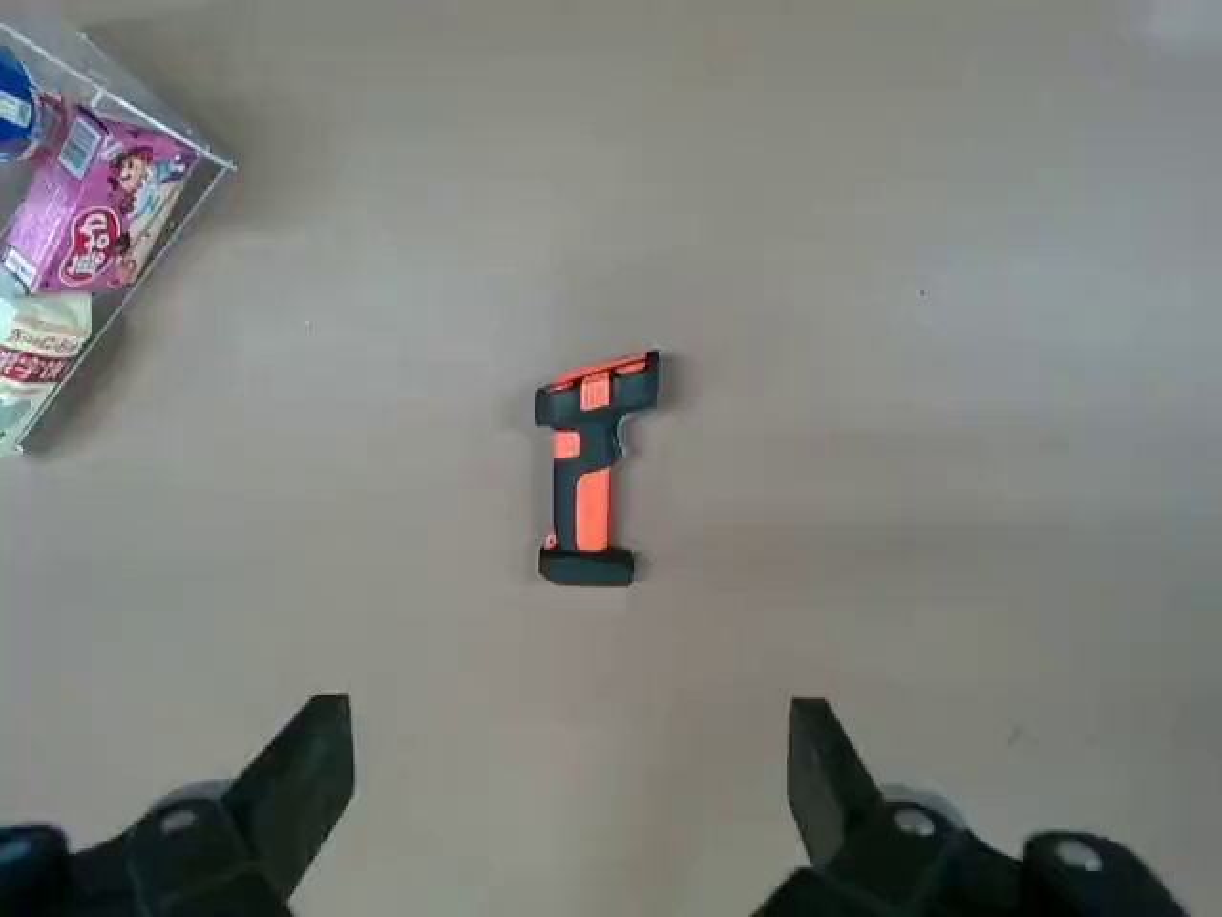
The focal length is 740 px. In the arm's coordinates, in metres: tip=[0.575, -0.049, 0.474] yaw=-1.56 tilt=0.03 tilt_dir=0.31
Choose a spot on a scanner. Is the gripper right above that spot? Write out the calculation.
Scanner: pixel (590, 465)
Going straight down, the gripper lands at: (618, 472)
Offset right in the image: about -0.020 m
Offset up in the image: about 0.010 m
Image right, in the arm's axes = (cos(yaw), sin(yaw)) = (cos(-1.56), sin(-1.56)) = (0.011, -1.000)
Image up, in the arm's axes = (-sin(yaw), cos(yaw)) = (1.000, 0.011)
Move = offset right * image right + offset up * image up = -0.020 * (0.011, -1.000) + 0.010 * (1.000, 0.011) = (0.010, 0.020) m
New position = tip + move = (0.575, -0.049) + (0.010, 0.020) = (0.585, -0.029) m
Length of the move = sqrt(0.010^2 + 0.020^2) = 0.022 m
Lined up (within 0.02 m)? 0.022 >= 0.02, so no
